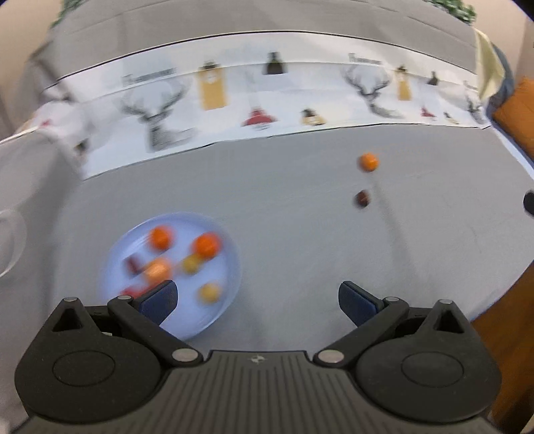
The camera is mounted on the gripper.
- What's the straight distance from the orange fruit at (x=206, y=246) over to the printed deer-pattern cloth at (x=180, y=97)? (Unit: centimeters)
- It's about 42.2cm.
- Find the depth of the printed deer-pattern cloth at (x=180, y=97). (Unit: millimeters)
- 544mm, roughly.
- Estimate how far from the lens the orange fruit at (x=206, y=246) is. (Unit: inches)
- Depth: 13.3in.
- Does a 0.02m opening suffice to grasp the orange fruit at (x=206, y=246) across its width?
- No.
